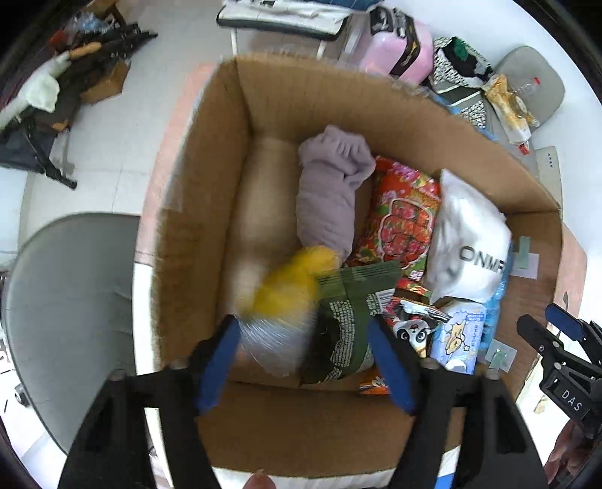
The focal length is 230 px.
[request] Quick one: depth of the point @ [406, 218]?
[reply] I'd say 18.1 cm.
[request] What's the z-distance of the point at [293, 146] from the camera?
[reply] About 19.8 cm.
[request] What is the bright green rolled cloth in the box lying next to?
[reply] The rolled cloth is greyish purple, not green; it's beside a red packet.
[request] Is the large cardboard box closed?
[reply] No, it is open at the top.
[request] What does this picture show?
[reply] An open cardboard box holding a rolled cloth and several packaged items is seen from above, with black and blue gripper jaws reaching over it and a grey round seat to the left.
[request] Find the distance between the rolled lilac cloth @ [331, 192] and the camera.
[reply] 16.1 cm from the camera.
